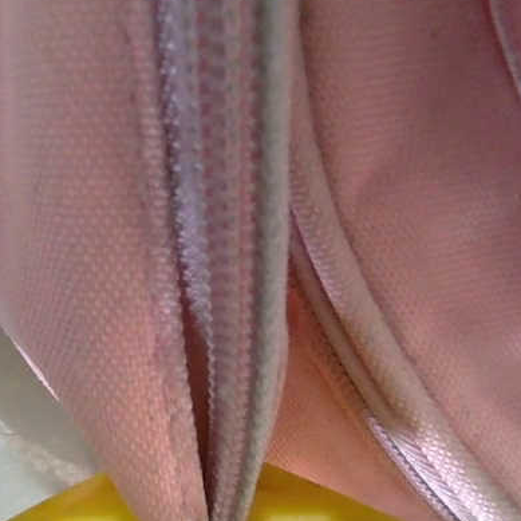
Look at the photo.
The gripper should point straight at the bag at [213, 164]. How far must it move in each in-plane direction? Right 0.001 m and up 0.058 m.
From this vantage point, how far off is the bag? 0.063 m.
